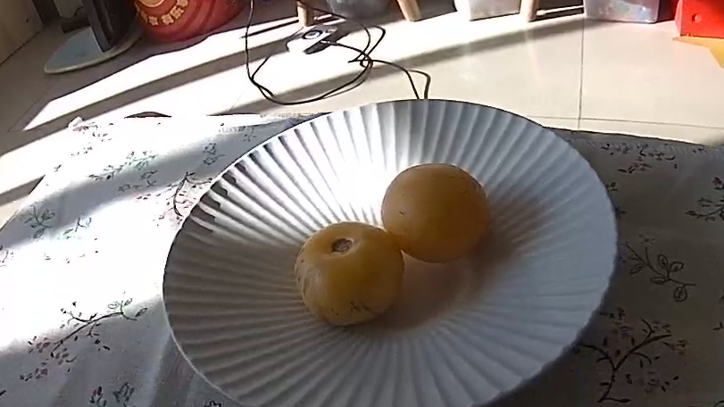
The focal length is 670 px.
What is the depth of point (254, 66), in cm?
119.0
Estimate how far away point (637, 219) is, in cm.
32.4
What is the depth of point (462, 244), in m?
0.299
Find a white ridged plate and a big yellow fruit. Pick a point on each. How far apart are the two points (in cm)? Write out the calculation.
White ridged plate: at (476, 327), depth ~ 28.2 cm
Big yellow fruit: at (347, 266), depth ~ 28.5 cm
Gap in the image plane ~ 6.1 cm
Depth gap = 28.5 - 28.2 = 0.3 cm
Distance = sqrt(gap in the image plane**2 + depth gap**2) = sqrt(6.1**2 + 0.3**2) = 6.1 cm
